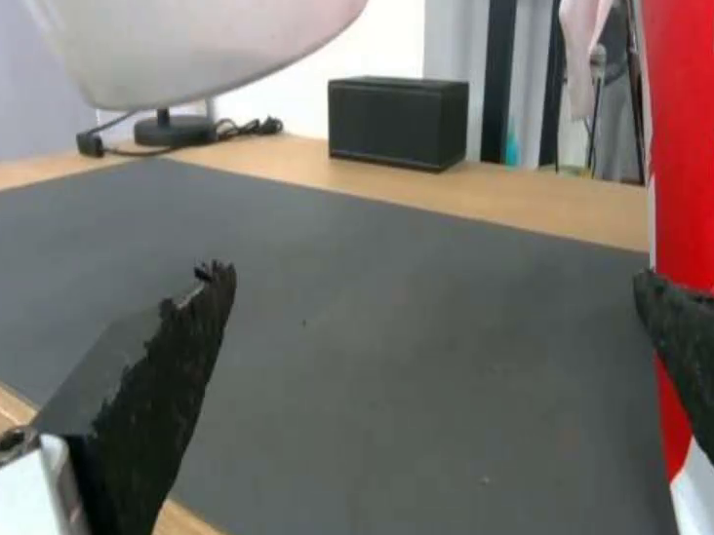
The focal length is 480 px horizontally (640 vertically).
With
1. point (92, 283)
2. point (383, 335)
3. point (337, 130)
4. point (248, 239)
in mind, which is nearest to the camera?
point (383, 335)

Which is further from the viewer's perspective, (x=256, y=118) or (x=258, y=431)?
(x=256, y=118)

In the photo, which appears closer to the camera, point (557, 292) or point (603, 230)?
point (557, 292)

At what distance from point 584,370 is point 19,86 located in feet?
4.080

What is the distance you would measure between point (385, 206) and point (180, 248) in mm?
235

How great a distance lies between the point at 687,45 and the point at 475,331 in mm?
211

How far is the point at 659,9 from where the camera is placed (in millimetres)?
179

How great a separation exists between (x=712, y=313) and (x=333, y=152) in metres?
0.745

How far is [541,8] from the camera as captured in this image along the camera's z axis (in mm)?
1293

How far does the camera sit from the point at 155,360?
0.307ft

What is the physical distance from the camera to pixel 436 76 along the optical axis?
872mm

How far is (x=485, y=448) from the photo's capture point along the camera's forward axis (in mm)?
250

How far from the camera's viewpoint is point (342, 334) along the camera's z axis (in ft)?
1.149

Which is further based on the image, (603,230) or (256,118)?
(256,118)

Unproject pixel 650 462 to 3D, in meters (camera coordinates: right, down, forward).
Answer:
(0.153, 0.076, 0.234)

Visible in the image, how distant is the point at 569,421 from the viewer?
26.3 cm

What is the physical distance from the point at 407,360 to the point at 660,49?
200 millimetres

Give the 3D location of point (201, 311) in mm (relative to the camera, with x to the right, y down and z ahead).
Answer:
(-35, 8, 112)

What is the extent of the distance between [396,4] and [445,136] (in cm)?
22.6

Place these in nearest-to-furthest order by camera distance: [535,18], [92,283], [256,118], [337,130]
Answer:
[92,283], [337,130], [256,118], [535,18]

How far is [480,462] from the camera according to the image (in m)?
0.242

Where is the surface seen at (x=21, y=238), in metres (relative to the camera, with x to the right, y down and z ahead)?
(-0.345, -0.022, 0.519)

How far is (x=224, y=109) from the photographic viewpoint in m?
1.120
